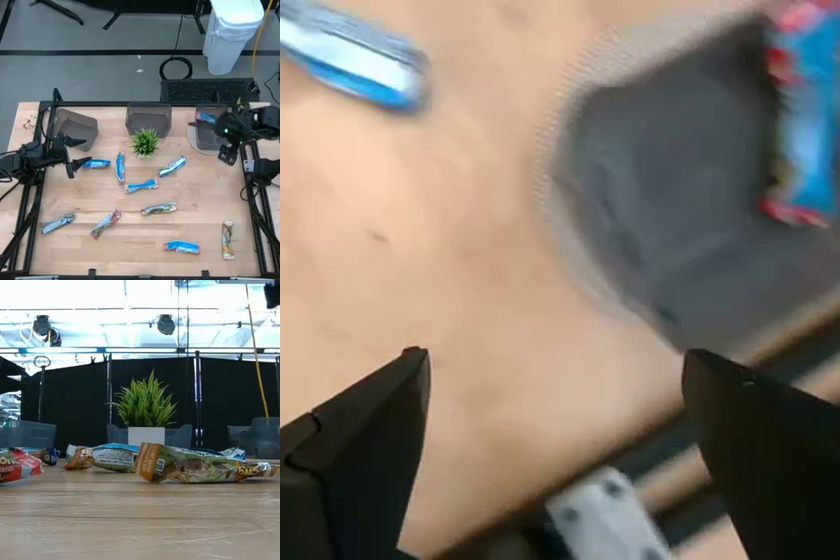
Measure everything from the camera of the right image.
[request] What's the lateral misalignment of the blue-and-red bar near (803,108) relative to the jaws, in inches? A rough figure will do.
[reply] right: 6 inches
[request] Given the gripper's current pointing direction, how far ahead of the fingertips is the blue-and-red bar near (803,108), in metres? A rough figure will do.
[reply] around 0.20 metres
